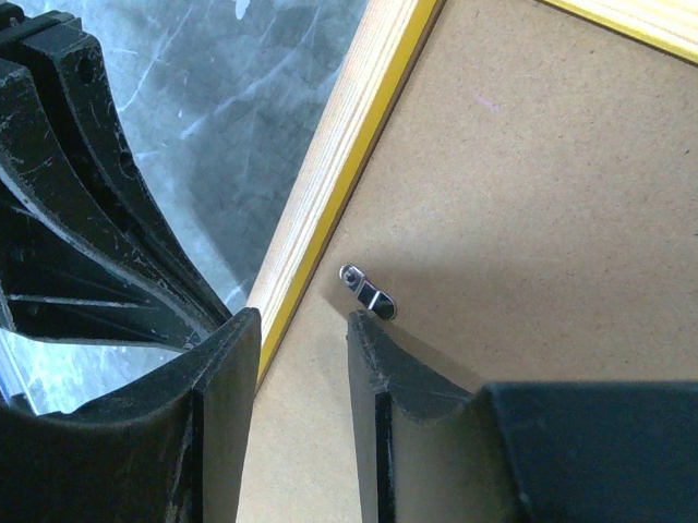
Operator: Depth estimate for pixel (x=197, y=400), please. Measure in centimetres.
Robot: It's about 7.6 cm away.
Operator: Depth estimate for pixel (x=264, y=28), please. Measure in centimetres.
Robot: It's about 17.8 cm away.
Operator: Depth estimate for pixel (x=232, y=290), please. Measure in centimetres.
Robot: It's about 21.4 cm away.
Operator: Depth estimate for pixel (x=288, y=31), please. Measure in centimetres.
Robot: It's about 17.0 cm away.
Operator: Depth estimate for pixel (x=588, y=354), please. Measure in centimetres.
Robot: It's about 11.8 cm away.
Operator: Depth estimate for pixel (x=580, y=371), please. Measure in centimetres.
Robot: It's about 11.9 cm away.
